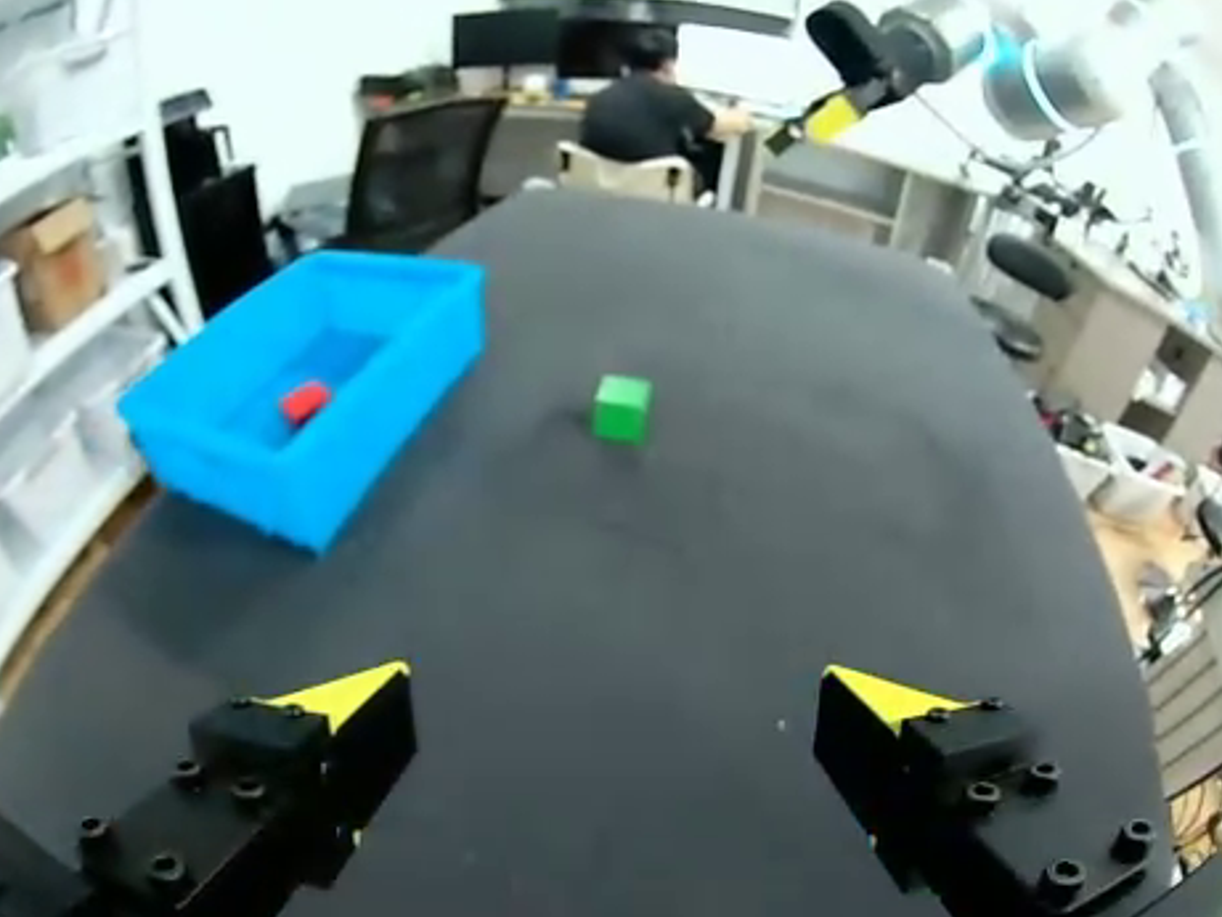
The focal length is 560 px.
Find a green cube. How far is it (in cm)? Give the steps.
Location: (624, 396)
Edges: (617, 442), (625, 376)
Size in pixels = sqrt((625 - 617)^2 + (442 - 376)^2) = 66 px
True size: about 4.2 cm
Distance from the camera = focal length * true size / size in pixels = 560 * 4.2 / 66 = 35.6 cm
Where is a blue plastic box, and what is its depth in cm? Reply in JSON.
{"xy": [216, 435], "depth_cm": 22.9}
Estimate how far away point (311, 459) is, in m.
0.243
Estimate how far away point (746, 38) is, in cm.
226.7
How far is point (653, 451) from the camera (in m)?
0.355
